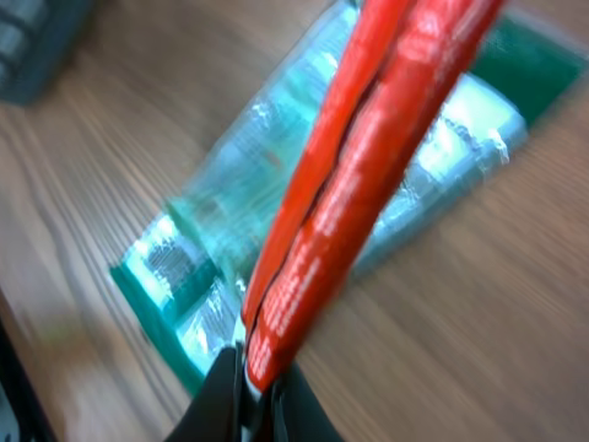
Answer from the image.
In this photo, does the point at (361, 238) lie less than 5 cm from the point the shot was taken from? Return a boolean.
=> False
